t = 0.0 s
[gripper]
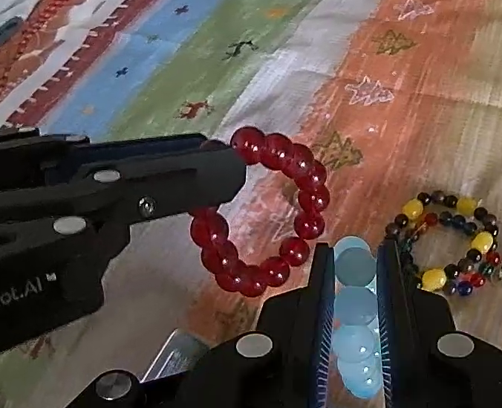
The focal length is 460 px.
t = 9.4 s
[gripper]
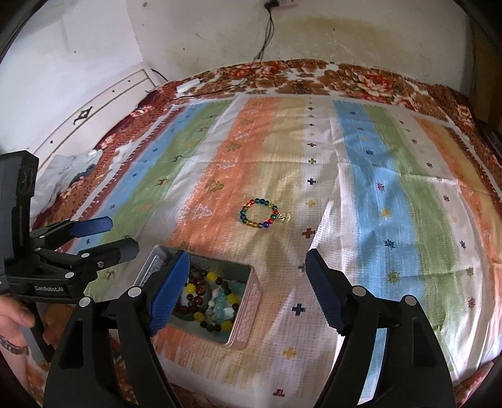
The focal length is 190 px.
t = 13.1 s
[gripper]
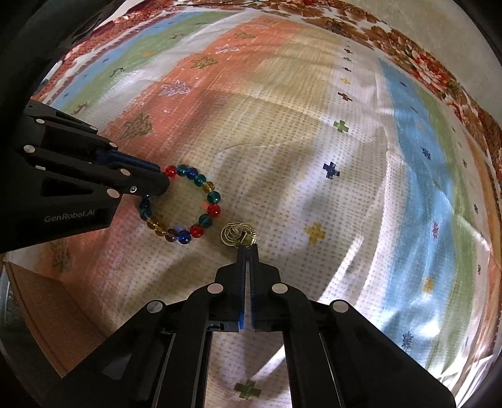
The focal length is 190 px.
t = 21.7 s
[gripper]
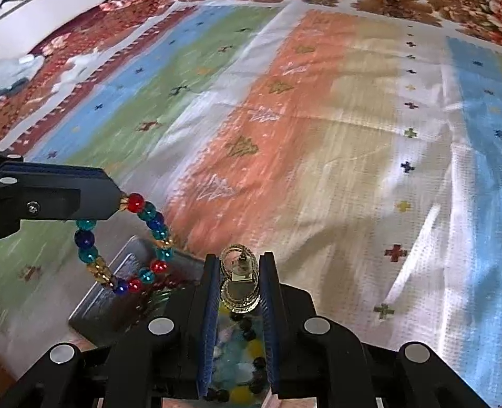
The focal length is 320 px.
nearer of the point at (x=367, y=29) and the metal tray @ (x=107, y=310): the metal tray @ (x=107, y=310)
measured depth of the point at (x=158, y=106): 44.6 cm
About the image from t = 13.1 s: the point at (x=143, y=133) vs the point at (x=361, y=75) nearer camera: the point at (x=143, y=133)
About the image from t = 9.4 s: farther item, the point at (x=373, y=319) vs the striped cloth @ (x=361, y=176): the striped cloth @ (x=361, y=176)
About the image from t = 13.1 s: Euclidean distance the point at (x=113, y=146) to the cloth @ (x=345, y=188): 17.8 cm
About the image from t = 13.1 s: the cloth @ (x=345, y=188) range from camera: 14.1 cm
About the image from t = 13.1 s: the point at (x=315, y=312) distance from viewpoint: 6.6 cm
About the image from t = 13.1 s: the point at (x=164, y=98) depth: 17.7 cm
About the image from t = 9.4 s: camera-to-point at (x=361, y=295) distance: 7.0 cm
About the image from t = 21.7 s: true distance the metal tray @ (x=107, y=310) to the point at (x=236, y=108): 30.9 cm
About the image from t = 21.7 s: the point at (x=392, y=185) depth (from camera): 31.2 cm
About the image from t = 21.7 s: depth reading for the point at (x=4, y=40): 66.5 cm
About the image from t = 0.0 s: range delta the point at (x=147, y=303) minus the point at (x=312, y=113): -6.0 cm
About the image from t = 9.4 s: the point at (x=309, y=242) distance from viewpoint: 26.6 cm
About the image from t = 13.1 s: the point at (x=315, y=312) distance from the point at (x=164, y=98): 23.3 cm
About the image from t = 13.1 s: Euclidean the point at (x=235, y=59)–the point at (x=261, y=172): 19.3 cm
